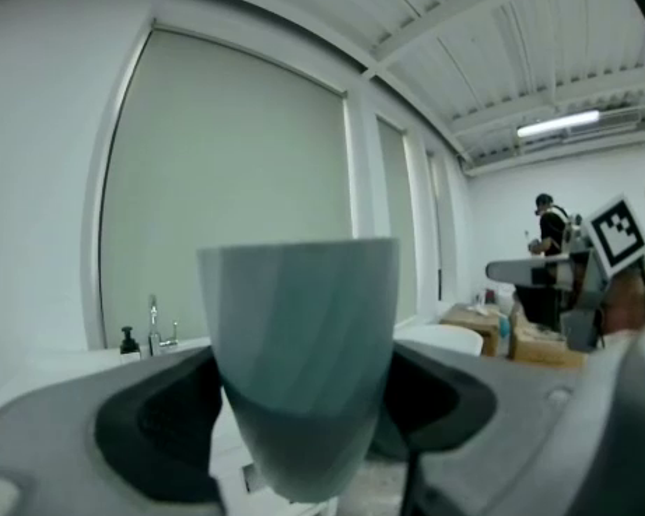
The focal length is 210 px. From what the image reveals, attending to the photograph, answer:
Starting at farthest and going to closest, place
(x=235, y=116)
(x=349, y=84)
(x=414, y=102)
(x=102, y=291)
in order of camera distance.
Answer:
(x=414, y=102) > (x=349, y=84) > (x=235, y=116) > (x=102, y=291)

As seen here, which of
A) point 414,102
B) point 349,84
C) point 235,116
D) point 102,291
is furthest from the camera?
point 414,102

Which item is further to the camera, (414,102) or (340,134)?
(414,102)

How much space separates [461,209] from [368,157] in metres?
2.753

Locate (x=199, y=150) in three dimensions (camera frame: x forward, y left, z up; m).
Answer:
(0.919, 0.645, 0.577)

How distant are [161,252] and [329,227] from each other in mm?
1089

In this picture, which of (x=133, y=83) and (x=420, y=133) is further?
(x=420, y=133)

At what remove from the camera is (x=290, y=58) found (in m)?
1.238

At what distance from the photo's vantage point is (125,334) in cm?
51.6

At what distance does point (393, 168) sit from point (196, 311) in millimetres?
2394

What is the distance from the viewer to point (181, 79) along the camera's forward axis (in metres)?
0.811

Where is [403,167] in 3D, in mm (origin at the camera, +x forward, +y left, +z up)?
(2476, -1041, 1119)

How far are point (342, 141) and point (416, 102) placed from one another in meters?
1.398

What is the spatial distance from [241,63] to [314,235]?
1.355m

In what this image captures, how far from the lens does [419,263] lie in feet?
8.281

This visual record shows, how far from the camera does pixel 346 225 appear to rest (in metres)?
1.650

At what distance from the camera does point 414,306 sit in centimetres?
246.6

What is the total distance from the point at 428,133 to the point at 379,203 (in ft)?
6.857

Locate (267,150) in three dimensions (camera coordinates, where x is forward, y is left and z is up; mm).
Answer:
(1201, 332, 684)

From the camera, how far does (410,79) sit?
1.952 m

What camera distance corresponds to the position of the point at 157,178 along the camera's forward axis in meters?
0.785

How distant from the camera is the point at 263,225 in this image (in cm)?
117.3

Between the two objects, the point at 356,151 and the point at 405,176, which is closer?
the point at 356,151
